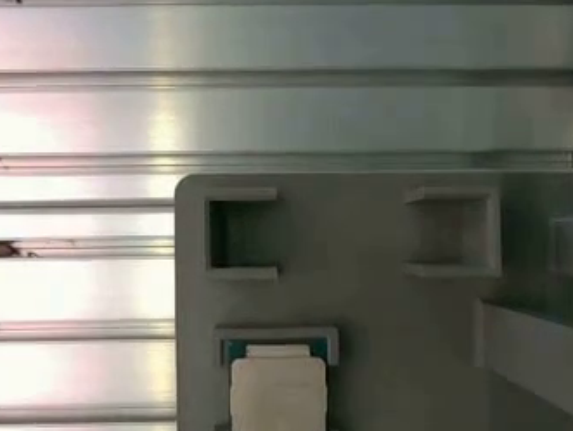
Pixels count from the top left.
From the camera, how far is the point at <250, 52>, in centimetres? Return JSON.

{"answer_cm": 32.9}

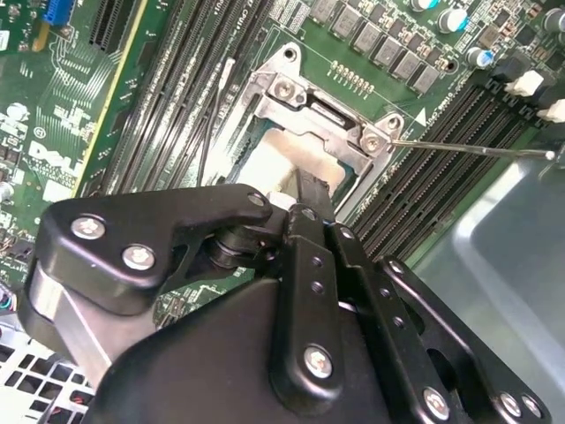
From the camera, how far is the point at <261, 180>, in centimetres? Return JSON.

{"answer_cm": 16.7}

